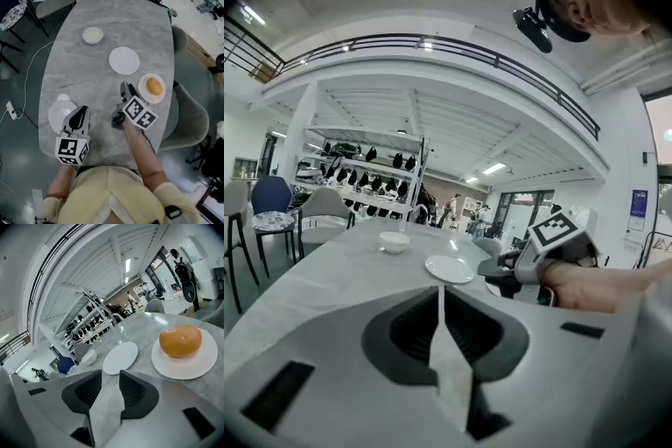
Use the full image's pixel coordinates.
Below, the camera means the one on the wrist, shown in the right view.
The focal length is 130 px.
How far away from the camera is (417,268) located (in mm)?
356

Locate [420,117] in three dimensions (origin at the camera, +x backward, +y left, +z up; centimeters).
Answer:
(-233.9, 56.9, 228.5)

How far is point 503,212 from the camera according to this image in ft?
16.060

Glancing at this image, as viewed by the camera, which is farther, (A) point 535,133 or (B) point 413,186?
(A) point 535,133

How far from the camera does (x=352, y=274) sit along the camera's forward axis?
0.786 feet

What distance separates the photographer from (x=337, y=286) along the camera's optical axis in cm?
19.0

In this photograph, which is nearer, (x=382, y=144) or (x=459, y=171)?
(x=382, y=144)

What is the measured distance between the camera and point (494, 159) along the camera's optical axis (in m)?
3.608

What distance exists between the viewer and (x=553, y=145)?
171.4cm

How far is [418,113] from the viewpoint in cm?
222.3

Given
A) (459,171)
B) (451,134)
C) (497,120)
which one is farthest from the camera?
(459,171)

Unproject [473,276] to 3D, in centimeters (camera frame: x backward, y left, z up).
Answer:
(-38.5, -7.7, -15.9)

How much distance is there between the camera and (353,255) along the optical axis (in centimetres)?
31.4

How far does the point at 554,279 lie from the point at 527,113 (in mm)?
2046

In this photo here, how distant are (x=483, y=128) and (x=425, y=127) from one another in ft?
4.526

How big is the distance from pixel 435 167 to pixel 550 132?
13.952ft

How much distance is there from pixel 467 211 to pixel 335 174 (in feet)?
13.932
